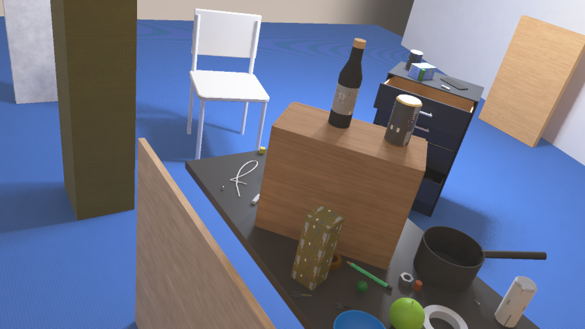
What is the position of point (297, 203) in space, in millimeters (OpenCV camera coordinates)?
(13, 105, 1262)

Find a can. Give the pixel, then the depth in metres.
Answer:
(402, 121), 1.167 metres

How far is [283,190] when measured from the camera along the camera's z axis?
1257 millimetres

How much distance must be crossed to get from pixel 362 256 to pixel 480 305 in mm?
330

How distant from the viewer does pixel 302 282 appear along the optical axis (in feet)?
3.837

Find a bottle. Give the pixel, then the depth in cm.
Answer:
[347,87], 118.3 cm

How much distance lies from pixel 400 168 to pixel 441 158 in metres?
1.673

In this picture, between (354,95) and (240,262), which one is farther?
(240,262)

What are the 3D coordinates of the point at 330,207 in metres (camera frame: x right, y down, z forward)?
(0.101, 0.114, 1.238)

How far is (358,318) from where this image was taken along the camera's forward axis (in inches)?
42.33

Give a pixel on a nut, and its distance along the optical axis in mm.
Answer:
(406,279), 1234 mm

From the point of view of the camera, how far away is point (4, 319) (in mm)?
1752

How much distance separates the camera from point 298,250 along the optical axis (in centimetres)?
114.3

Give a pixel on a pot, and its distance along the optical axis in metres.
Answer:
(457, 254), 1.361 metres

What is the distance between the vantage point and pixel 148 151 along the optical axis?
54.50 inches

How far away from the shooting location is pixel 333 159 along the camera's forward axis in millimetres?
1171

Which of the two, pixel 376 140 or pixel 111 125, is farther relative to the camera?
pixel 111 125

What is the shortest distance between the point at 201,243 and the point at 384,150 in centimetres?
50.9

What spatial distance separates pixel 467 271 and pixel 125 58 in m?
1.587

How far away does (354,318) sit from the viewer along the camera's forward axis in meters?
1.075

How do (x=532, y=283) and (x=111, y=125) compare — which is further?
(x=111, y=125)
